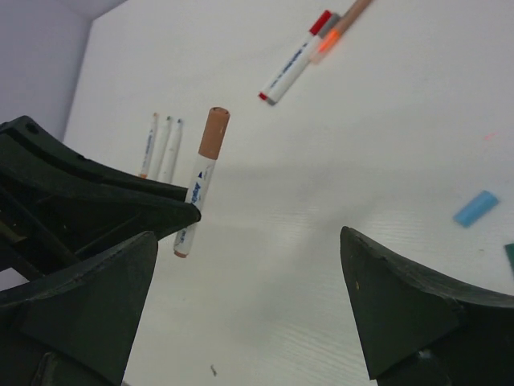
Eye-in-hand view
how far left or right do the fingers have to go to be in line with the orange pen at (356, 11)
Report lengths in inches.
right: 4.3 inches
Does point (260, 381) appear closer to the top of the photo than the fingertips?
no
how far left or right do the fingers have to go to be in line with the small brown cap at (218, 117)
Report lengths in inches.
left: 0.7 inches
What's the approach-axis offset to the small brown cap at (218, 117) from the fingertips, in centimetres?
approx. 7.6 centimetres
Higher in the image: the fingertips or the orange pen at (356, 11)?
the orange pen at (356, 11)
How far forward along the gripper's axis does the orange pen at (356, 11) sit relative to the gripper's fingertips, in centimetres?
approx. 28.2 centimetres
